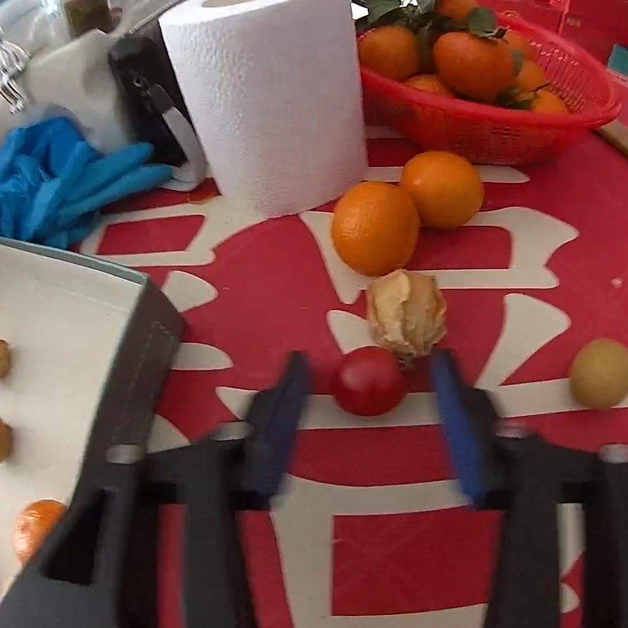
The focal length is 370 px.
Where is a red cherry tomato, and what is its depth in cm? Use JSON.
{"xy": [368, 381], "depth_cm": 10.6}
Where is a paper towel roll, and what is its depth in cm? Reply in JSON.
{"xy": [271, 95], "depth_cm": 12.0}
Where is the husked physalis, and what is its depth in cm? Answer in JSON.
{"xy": [407, 314], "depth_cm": 11.3}
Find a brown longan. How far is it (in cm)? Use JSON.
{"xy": [600, 373], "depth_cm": 10.1}
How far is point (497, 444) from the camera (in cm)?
7.4
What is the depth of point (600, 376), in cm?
10.0
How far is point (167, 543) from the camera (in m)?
0.088
